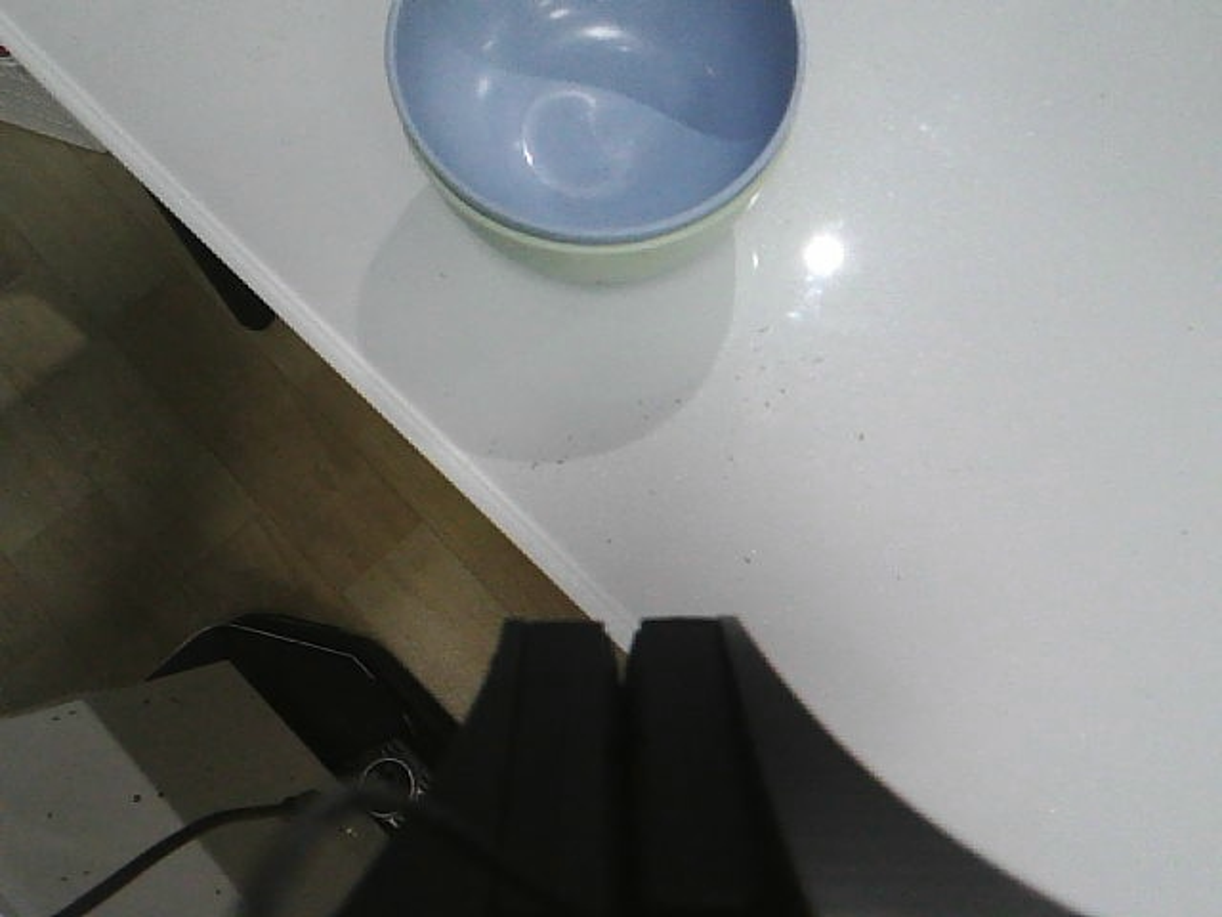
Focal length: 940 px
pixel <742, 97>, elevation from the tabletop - 40 millimetres
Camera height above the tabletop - 316 millimetres
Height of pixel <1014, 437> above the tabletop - 0 millimetres
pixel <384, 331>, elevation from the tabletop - 0 millimetres
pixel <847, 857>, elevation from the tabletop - 237 millimetres
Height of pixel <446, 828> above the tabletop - 234 millimetres
